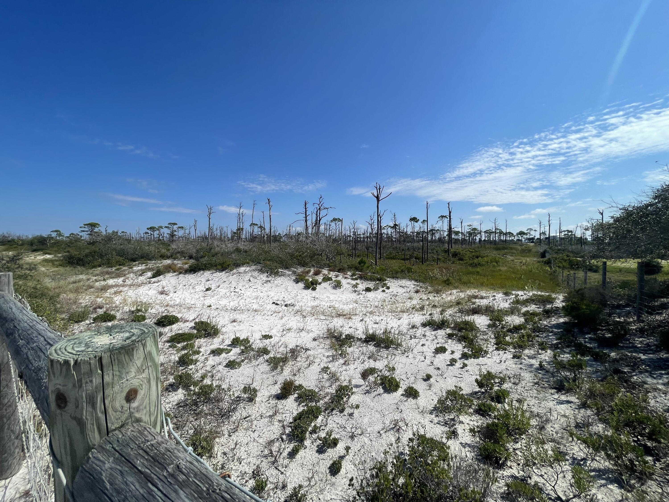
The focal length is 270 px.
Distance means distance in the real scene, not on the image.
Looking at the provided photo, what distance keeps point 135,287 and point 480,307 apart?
60.0 feet

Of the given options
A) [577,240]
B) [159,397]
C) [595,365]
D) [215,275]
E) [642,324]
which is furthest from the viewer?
[577,240]

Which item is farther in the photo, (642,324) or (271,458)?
(642,324)

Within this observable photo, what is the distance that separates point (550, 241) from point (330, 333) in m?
75.5

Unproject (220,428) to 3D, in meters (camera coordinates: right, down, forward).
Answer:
(-1.90, 2.95, 4.50)

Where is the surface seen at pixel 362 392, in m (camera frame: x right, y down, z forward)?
(0.59, 2.94, 5.61)

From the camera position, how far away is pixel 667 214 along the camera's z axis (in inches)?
299

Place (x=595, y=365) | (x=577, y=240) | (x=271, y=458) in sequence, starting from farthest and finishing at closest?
(x=577, y=240), (x=595, y=365), (x=271, y=458)

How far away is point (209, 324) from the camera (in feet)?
30.1

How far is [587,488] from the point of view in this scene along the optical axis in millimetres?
3229

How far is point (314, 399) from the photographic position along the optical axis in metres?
5.28

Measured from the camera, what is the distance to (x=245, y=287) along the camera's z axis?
16.4 metres

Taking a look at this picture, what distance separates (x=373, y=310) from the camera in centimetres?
1230

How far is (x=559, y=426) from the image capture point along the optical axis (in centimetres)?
443

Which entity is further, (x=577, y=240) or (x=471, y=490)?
(x=577, y=240)

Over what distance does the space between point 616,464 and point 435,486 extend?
247 cm

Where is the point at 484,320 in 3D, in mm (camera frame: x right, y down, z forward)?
(5762, 2664, 10383)

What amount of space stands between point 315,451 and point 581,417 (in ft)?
14.9

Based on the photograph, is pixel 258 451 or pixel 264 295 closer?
pixel 258 451

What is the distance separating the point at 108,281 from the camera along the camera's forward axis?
17.2 meters

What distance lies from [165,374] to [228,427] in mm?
2394

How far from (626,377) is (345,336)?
6537 mm

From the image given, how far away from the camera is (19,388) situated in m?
3.30
